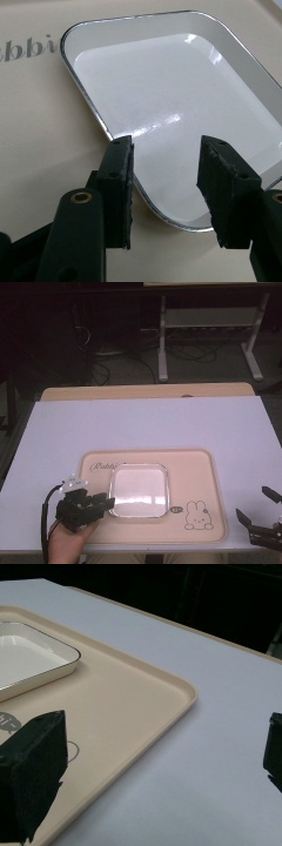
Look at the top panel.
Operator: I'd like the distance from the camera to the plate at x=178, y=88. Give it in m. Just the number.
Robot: 0.200
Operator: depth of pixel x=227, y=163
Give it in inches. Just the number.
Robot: 3.2
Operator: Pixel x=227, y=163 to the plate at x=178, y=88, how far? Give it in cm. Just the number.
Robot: 12.9
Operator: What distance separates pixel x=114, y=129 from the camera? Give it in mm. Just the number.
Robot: 165
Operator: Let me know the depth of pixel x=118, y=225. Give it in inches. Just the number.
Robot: 3.0
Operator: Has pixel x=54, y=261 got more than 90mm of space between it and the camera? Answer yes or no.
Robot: No
